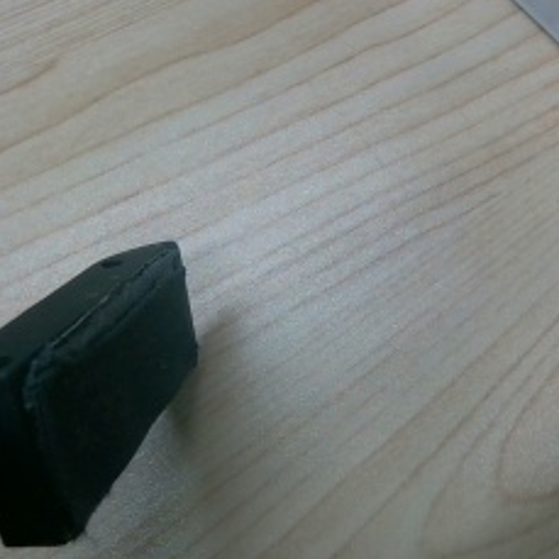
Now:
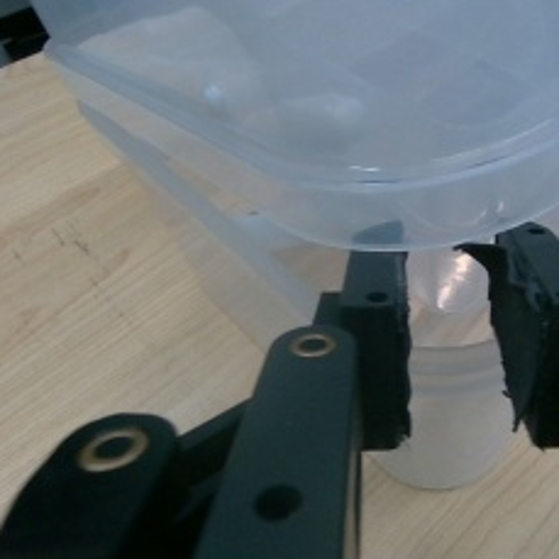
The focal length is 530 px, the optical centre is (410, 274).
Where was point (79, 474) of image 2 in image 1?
on the gripper
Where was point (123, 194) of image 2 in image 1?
out of view
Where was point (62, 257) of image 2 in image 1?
out of view
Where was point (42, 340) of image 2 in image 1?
out of view
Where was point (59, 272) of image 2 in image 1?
out of view
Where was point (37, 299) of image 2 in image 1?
out of view
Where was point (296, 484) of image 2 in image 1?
on the gripper
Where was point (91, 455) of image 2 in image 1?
on the gripper
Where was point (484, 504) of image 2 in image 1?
out of view
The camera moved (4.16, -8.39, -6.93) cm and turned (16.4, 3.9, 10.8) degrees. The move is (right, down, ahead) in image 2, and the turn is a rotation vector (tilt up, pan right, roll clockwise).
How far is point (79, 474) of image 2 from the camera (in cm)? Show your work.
In image 1: it moves with the camera, so can't triangulate
Depth by eye ≈ 5.6 cm
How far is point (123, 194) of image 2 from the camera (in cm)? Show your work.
In image 1: out of view, so can't triangulate
Depth by eye ≈ 29.7 cm
